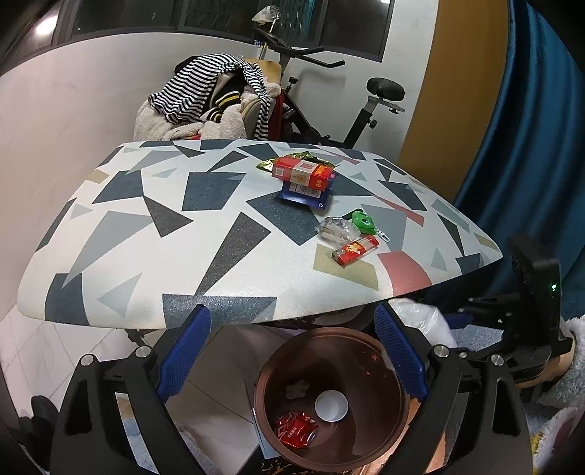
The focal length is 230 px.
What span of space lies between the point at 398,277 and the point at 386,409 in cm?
28.4

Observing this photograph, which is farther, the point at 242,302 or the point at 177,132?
the point at 177,132

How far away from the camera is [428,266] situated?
30.7 centimetres

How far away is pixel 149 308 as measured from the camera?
187mm

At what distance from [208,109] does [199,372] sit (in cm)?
97.5

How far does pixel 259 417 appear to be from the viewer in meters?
0.242

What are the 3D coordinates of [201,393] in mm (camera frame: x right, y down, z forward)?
(-256, 431, 499)

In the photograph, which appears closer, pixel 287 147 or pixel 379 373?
pixel 379 373

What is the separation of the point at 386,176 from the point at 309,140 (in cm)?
62.9

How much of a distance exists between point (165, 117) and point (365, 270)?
99.7cm

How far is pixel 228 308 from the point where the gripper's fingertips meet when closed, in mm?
105

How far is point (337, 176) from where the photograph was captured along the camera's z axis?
510 millimetres

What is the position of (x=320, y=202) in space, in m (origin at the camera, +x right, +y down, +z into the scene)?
(0.046, -0.064, 0.353)

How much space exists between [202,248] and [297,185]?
181mm

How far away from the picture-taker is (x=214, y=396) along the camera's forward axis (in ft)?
1.652

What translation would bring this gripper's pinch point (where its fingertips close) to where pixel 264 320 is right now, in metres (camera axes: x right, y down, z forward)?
(-0.026, 0.043, 0.084)

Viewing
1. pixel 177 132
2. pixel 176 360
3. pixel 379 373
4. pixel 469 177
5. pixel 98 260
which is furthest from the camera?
pixel 177 132

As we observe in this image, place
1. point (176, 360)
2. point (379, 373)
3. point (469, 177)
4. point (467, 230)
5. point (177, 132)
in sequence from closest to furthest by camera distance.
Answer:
1. point (176, 360)
2. point (379, 373)
3. point (467, 230)
4. point (469, 177)
5. point (177, 132)

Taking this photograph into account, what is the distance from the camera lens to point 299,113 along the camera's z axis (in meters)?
1.155

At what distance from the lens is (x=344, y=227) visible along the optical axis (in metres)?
0.305

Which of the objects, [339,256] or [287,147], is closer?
[339,256]

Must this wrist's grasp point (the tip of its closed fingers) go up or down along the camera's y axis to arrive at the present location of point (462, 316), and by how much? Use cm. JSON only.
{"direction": "down", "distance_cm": 4.7}

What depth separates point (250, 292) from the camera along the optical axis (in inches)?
8.97

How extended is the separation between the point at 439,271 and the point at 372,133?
1243mm

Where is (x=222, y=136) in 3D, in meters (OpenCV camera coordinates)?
(-0.248, -0.382, 0.720)

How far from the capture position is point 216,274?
0.771 ft

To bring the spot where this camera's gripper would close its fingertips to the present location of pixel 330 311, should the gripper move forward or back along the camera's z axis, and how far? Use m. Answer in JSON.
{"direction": "forward", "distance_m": 0.109}
